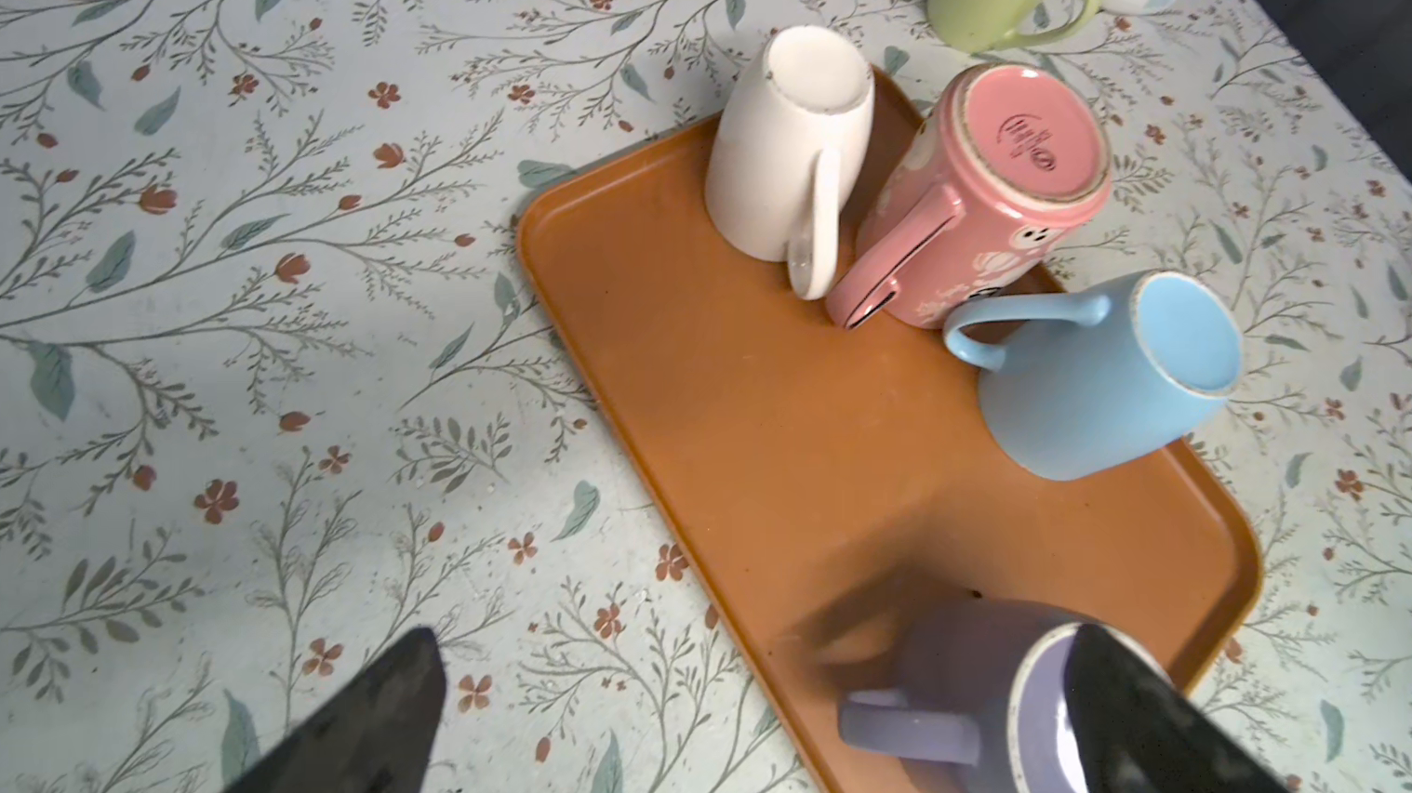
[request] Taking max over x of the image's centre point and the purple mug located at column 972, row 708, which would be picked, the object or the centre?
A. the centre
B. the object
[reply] B
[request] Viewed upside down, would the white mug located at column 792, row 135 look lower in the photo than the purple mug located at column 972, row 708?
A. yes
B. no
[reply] A
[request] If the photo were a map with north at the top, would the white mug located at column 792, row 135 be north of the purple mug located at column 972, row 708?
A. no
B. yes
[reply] B
